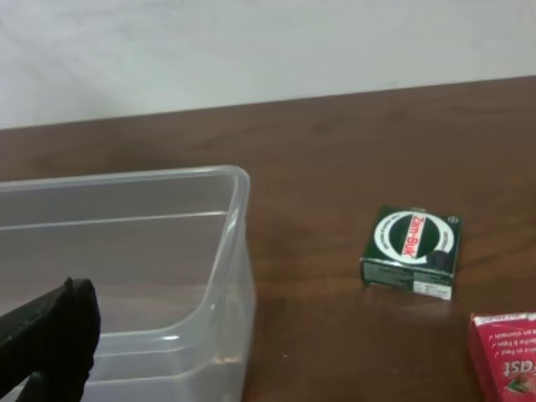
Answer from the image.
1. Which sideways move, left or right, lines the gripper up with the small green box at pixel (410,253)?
Right.
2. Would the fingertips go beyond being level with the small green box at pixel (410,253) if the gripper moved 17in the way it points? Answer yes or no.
Yes.
